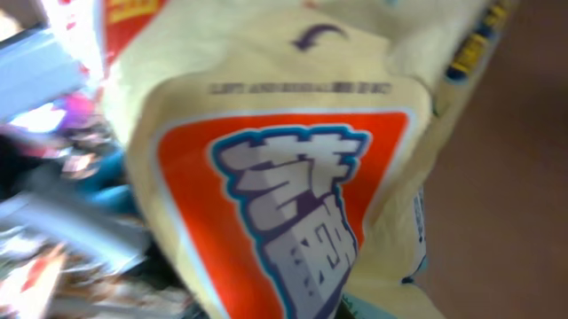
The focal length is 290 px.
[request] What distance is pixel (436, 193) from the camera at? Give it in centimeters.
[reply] 34.6 centimeters
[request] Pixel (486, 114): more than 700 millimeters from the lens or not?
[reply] no
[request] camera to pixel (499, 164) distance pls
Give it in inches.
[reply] 12.3 inches
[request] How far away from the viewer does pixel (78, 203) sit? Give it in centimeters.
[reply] 40.0 centimeters
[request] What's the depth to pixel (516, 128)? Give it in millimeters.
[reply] 318 millimeters
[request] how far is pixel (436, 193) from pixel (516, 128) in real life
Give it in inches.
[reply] 4.4 inches
